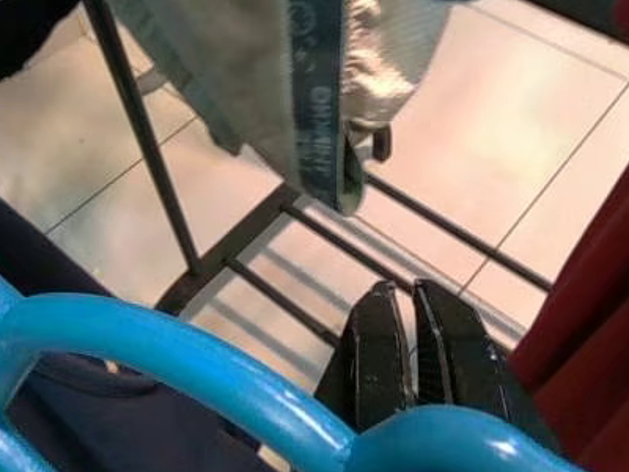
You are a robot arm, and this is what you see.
[request] Quick sanity check: the point at [263, 104] more than 190 millimetres out from the camera?
1: No
2: Yes
[reply] 2
[request] Guess how far the point at [139, 107] is from the lens.
1: 1558 millimetres
2: 2505 millimetres
3: 969 millimetres
4: 603 millimetres
[reply] 4
[request] Is the distance from the camera to the point at [500, 219] greater than the distance to the point at [159, 324]?
1: Yes
2: No
[reply] 1
